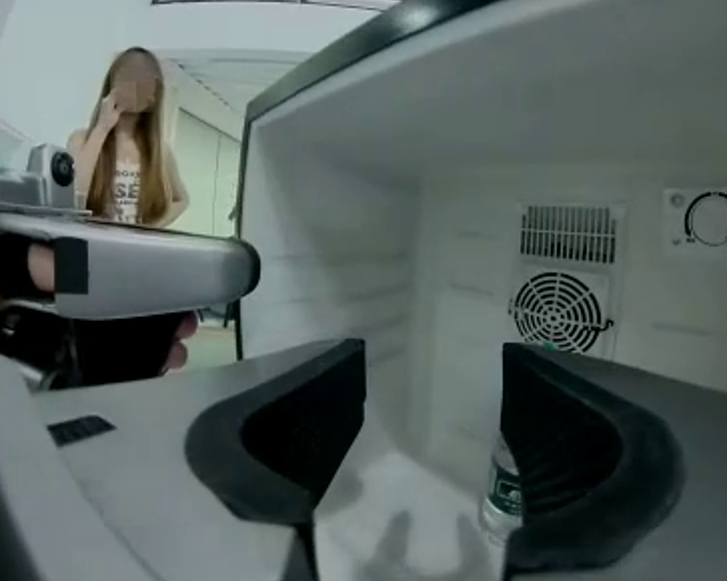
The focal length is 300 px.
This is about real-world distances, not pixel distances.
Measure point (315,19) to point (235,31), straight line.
approximately 0.7m
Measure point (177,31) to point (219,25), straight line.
approximately 0.4m
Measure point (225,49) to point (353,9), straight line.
approximately 1.1m
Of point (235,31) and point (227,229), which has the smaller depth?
point (235,31)
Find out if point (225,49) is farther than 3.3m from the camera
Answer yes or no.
no
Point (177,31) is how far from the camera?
approximately 1.8m
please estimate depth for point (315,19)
approximately 1.8m
